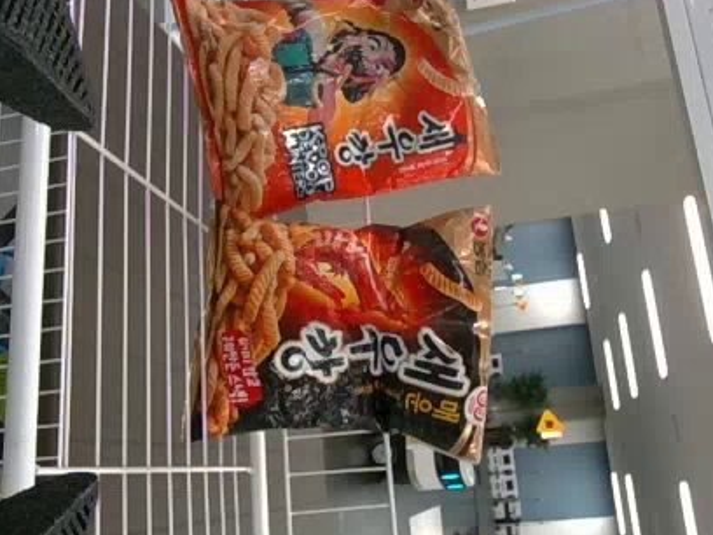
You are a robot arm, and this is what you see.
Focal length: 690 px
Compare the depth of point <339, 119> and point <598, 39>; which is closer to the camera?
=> point <339, 119>
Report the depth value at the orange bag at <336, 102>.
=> 50.2 cm
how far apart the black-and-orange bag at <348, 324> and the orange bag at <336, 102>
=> 16.5 cm
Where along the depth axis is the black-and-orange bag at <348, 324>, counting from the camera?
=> 44.9 cm
